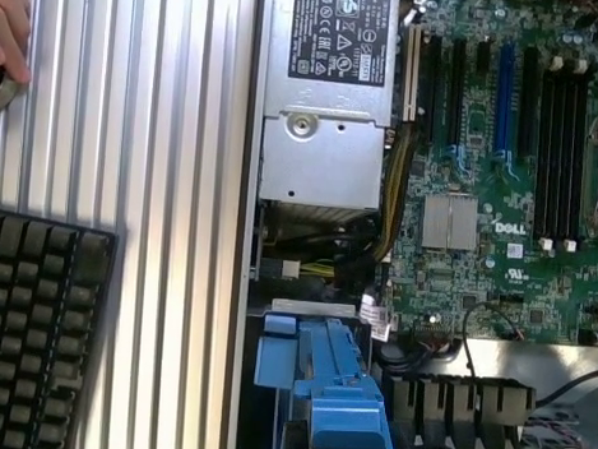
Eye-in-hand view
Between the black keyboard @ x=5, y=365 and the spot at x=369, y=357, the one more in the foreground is the spot at x=369, y=357.
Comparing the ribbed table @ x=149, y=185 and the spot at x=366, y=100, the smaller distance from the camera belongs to the spot at x=366, y=100.
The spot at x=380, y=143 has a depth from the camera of twenty-six centimetres.
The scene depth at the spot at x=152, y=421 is forty-one centimetres.
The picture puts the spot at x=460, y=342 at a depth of forty-one centimetres.
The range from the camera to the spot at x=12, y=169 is forty-one centimetres.
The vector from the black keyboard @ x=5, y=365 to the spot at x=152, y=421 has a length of twelve centimetres.
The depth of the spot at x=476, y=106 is forty-one centimetres.
